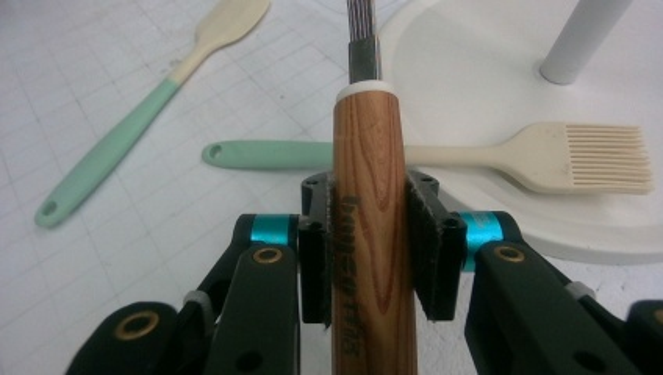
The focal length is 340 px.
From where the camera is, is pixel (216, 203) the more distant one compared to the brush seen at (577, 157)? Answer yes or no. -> yes
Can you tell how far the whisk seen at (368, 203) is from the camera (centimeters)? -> 8.2 cm
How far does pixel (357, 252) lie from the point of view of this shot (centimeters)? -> 8.0 cm
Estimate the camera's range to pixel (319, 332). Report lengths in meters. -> 0.133 m
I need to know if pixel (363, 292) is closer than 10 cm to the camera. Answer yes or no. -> yes
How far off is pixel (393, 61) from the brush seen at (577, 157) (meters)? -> 0.107 m
